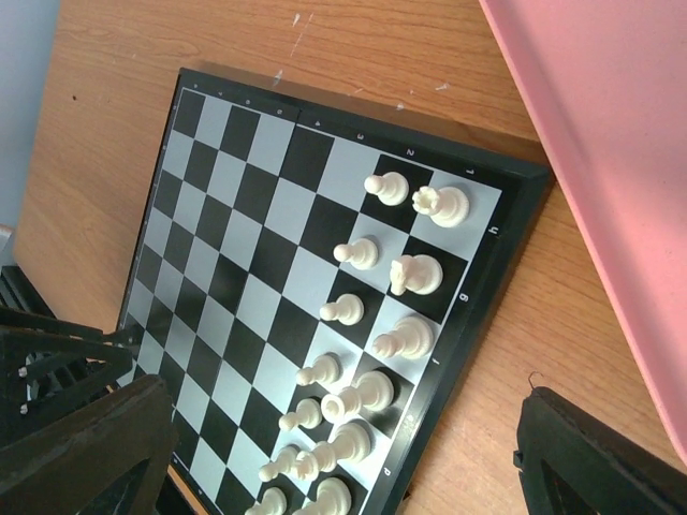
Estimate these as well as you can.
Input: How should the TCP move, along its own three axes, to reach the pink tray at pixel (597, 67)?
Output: Right: 9.9 centimetres, up: 6.8 centimetres, forward: 11.4 centimetres.
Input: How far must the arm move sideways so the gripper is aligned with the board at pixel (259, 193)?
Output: Left: 5.7 centimetres.
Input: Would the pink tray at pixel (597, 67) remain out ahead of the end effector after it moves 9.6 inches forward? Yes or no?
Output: No.
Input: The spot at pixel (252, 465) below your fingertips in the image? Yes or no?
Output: Yes.
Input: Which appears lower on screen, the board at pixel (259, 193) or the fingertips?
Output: The fingertips.
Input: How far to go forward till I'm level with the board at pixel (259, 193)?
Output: 18.2 centimetres.
